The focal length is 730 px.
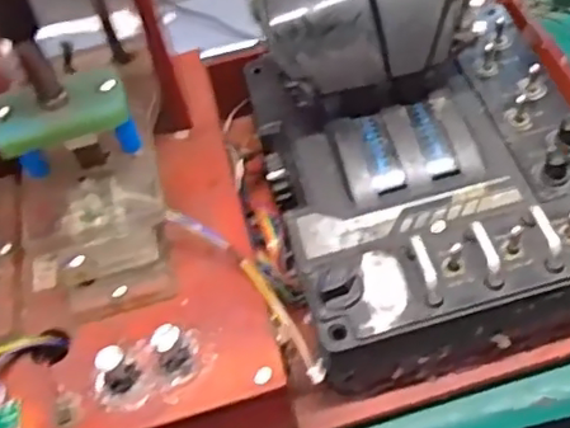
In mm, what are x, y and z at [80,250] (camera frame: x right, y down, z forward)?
(-99, 18, 362)

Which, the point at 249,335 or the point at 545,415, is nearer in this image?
the point at 249,335

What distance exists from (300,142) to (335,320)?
12.3 centimetres

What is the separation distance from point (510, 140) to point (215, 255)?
0.598ft

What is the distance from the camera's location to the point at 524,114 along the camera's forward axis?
1.392 ft

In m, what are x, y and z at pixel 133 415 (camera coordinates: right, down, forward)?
(-0.068, 0.092, 0.340)

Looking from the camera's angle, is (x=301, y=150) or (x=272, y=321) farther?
(x=301, y=150)

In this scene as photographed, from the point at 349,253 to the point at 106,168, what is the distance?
13.2 cm

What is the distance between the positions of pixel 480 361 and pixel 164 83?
232mm

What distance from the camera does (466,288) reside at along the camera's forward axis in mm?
363

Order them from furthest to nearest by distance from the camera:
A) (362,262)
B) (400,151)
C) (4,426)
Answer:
(400,151) → (362,262) → (4,426)

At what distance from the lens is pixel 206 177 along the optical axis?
1.368 ft

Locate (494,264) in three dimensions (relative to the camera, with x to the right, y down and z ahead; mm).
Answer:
(104, 25, 356)

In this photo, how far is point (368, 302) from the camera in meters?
0.367

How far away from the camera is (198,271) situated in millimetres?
379

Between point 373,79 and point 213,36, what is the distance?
0.227 metres

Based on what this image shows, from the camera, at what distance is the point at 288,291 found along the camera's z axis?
411mm

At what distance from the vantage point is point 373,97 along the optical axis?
449 mm

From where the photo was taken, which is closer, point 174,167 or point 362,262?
point 362,262

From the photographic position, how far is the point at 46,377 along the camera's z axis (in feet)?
1.169

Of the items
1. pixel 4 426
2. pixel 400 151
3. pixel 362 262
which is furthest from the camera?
pixel 400 151

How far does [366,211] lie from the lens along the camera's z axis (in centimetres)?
40.3

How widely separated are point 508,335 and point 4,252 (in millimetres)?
268
